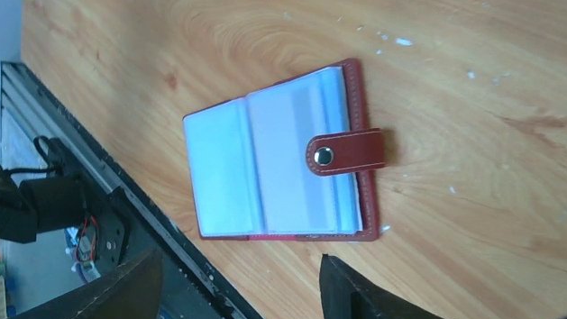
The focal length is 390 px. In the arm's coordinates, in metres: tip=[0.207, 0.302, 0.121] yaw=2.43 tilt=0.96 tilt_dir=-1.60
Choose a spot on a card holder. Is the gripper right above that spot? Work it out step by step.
Card holder: pixel (336, 154)
Where the gripper would land: (361, 219)
Offset right in the image ≈ -0.004 m
Offset up in the image ≈ 0.038 m
Image right, in the arm's axes = (cos(yaw), sin(yaw)) = (cos(2.43), sin(2.43)) = (-0.757, 0.653)
Image up, in the arm's axes = (-sin(yaw), cos(yaw)) = (-0.653, -0.757)
Move = offset right · image right + offset up · image up = -0.004 · (-0.757, 0.653) + 0.038 · (-0.653, -0.757) = (-0.022, -0.031) m
Goal = tip + move = (0.207, 0.302) + (-0.022, -0.031) = (0.185, 0.271) m
Distance to move = √((-0.022)² + (-0.031)²) = 0.038 m
Lined up (within 0.02 m)? 0.038 ≥ 0.02, so no
